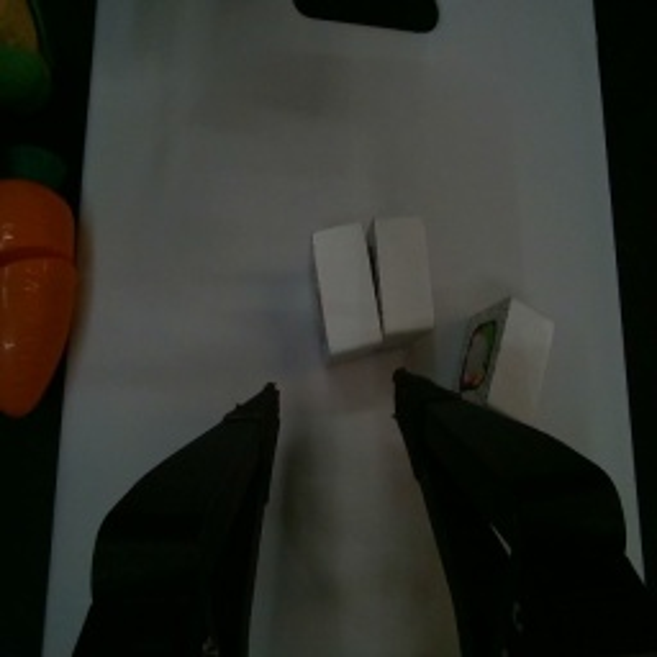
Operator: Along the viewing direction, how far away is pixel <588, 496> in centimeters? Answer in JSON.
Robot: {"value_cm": 7.3}
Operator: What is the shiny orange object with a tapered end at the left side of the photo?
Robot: It is a toy carrot.
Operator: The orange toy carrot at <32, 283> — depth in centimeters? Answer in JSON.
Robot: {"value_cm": 15.2}
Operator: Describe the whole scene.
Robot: A dark two-fingered gripper reaches over a white board with a handle slot, where three white blocks are sitting. Two of the blocks stand side by side near the middle, and the third is off to the right. An orange toy carrot and some green items lie along the left side, and the lighting is dim.
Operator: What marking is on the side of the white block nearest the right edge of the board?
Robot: A small colored picture
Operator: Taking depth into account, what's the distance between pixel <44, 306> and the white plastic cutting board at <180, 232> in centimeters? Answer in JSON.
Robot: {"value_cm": 5.8}
